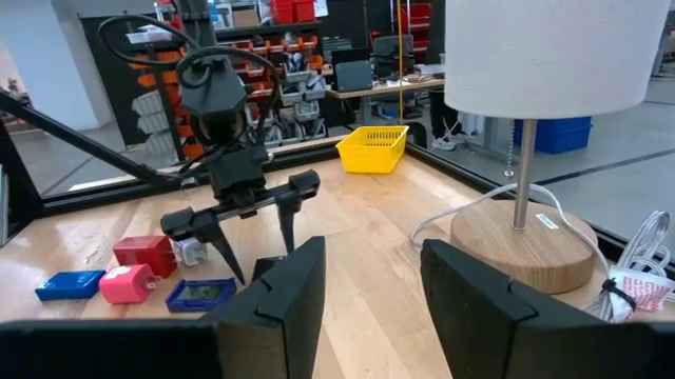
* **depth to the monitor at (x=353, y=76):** 225.4 cm
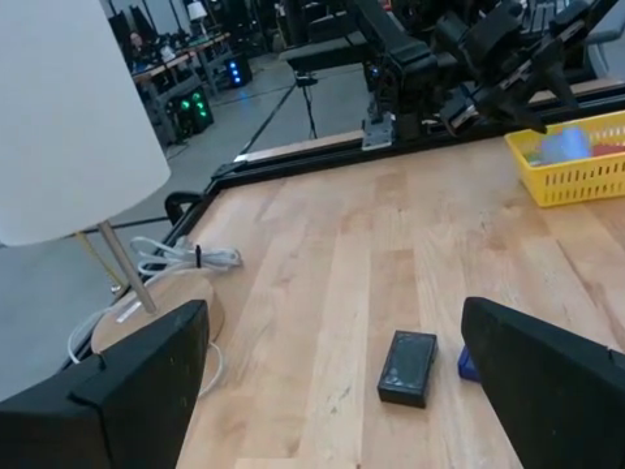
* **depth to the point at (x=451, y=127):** 52.0 cm
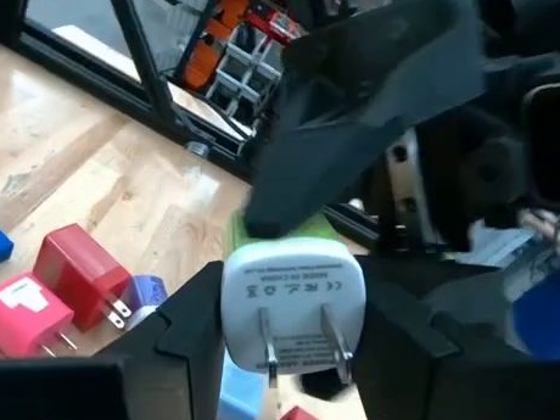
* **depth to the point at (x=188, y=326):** 6.7 cm
